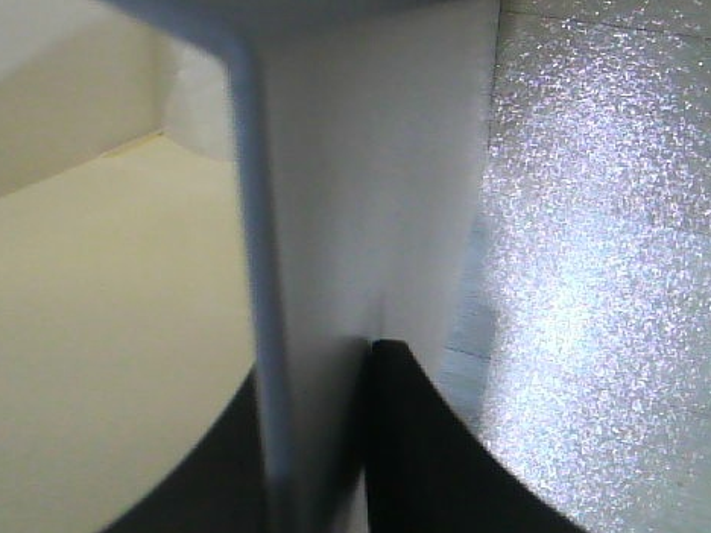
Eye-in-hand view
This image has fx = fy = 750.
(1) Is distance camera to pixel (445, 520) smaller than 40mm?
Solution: No.
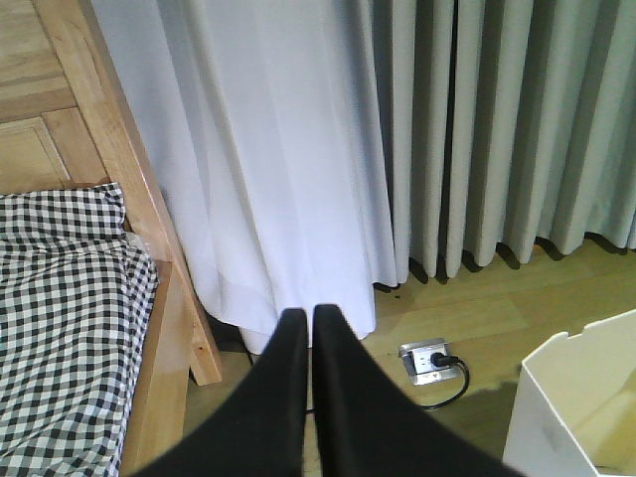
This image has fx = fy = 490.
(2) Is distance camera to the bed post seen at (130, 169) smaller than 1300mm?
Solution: Yes.
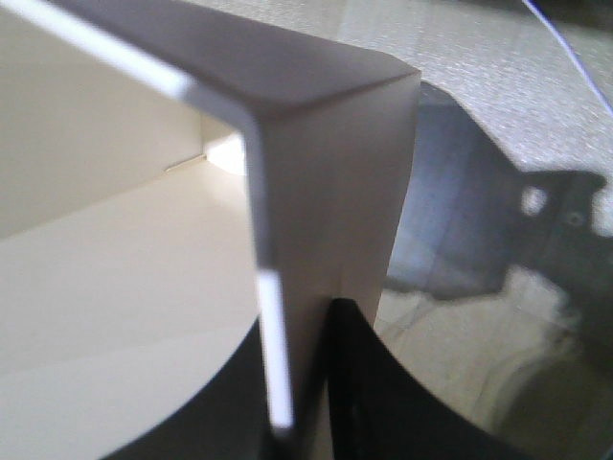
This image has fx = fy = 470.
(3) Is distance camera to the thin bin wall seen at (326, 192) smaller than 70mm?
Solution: No.
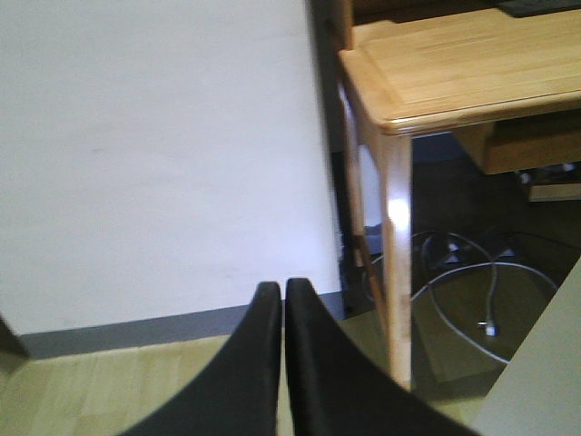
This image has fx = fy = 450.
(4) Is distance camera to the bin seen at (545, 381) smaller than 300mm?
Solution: No.
